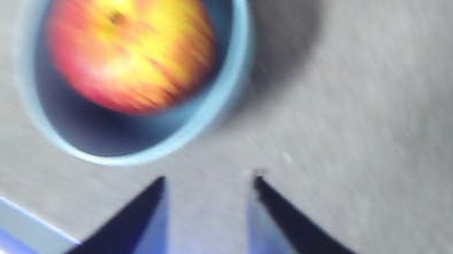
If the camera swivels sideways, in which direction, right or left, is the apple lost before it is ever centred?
right
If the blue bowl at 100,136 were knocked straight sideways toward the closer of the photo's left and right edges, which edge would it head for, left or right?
left
